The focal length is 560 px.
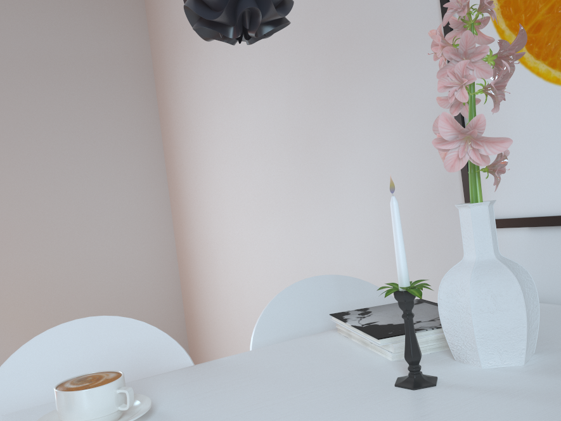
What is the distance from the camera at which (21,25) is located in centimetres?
301

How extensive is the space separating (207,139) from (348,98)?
1.15 meters

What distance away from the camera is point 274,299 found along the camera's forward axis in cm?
127

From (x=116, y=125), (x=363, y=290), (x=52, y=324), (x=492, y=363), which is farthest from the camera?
(x=116, y=125)

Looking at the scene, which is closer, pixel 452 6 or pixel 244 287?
pixel 452 6

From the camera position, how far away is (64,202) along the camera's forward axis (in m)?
3.06

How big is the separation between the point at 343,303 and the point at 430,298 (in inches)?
12.7

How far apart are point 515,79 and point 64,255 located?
2.54m

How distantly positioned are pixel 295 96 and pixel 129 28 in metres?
1.72

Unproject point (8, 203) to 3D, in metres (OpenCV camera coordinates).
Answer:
(-1.42, -0.03, 2.93)

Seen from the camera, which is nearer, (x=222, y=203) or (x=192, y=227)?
(x=222, y=203)

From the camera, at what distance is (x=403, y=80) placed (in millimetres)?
1524

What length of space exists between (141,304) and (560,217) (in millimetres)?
2548

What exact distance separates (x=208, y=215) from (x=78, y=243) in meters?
0.80

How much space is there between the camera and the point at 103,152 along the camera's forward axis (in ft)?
10.4

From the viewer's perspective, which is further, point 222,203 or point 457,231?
point 222,203

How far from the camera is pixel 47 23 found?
3072mm

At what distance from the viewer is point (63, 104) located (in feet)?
10.1

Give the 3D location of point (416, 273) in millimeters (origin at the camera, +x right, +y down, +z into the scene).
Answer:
(377, 175, 1564)

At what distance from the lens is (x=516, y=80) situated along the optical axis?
47.6 inches

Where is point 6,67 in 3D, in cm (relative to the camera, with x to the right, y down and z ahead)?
(-145, -75, 296)

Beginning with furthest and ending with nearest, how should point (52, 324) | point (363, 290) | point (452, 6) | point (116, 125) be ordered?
point (116, 125), point (52, 324), point (363, 290), point (452, 6)

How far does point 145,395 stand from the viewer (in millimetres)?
830
